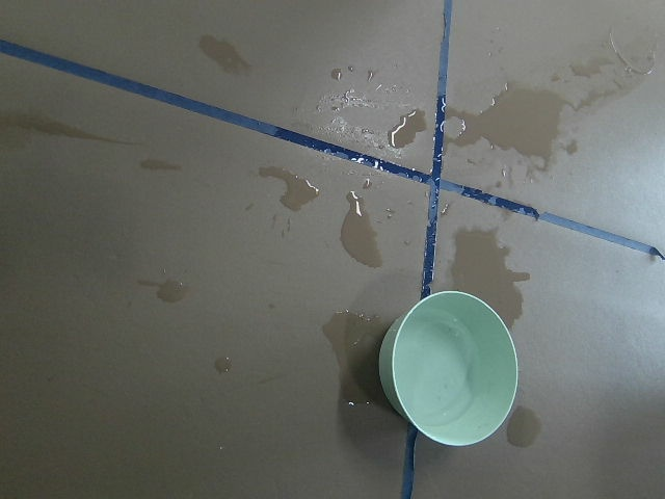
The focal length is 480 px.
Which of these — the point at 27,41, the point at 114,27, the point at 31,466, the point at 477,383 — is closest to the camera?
the point at 31,466

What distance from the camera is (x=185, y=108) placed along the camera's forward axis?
1.273 feet

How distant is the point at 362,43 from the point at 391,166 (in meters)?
0.126

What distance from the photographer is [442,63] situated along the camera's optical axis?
0.502 meters

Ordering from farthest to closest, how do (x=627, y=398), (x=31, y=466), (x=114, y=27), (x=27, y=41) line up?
(x=627, y=398), (x=114, y=27), (x=27, y=41), (x=31, y=466)

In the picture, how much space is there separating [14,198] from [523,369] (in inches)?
17.60

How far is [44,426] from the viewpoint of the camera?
0.310 metres

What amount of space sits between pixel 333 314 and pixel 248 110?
0.186m

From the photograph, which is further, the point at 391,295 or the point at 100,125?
the point at 391,295

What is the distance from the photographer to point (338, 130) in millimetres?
438

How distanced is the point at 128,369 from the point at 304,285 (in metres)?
0.144

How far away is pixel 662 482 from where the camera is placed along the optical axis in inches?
19.65

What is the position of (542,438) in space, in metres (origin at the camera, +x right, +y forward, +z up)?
(0.198, 0.454, -0.175)

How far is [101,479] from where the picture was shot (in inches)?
12.44

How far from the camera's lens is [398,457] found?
39.6 cm

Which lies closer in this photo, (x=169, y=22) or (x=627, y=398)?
(x=169, y=22)

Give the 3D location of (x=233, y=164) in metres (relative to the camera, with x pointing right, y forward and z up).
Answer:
(-0.081, 0.394, 0.071)

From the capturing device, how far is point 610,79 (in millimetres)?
602

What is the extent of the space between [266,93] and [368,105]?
0.323 feet

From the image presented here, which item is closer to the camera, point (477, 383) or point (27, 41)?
point (27, 41)

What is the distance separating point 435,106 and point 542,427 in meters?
0.328

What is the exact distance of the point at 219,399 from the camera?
0.354 meters

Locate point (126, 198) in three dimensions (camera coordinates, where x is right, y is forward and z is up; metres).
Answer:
(-0.153, 0.357, 0.040)
